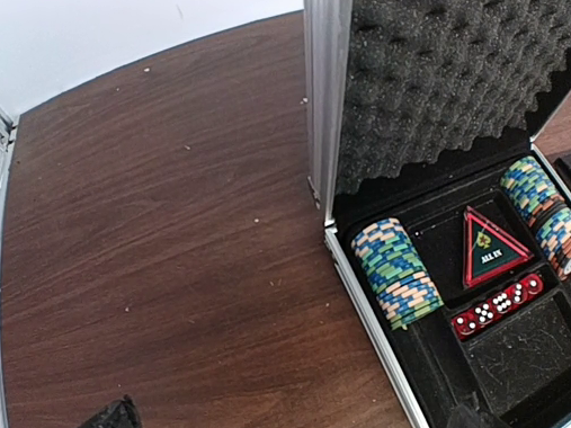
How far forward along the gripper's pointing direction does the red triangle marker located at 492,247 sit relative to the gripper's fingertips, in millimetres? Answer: That'd be 177 mm.
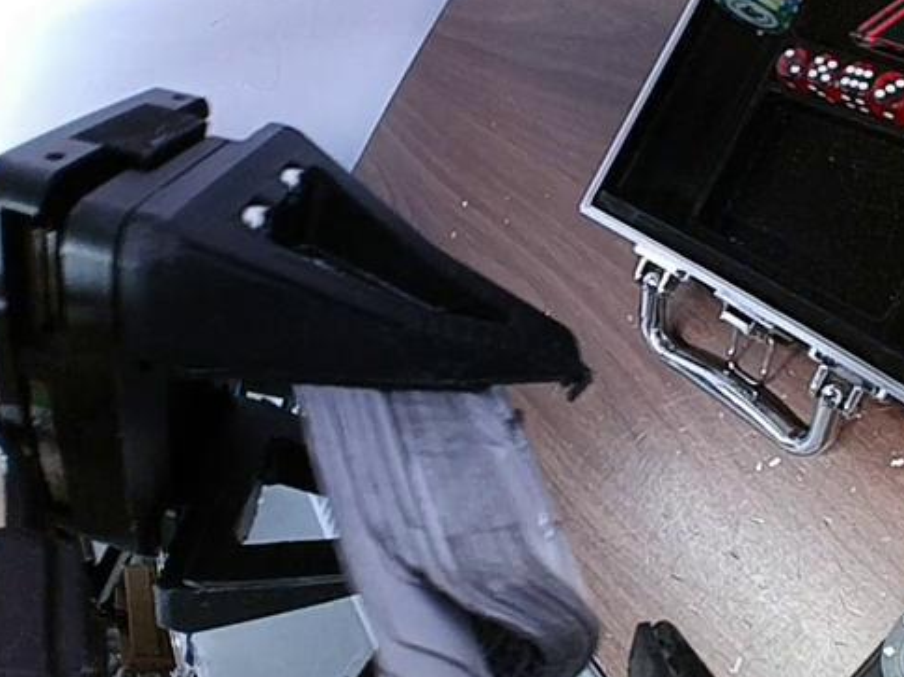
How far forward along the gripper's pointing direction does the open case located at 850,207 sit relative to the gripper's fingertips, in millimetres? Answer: That'd be 161 mm.
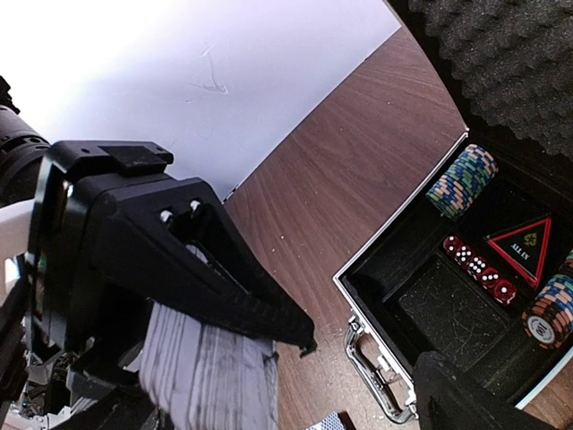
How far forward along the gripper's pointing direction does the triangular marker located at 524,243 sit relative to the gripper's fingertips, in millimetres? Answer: That'd be 115 mm.
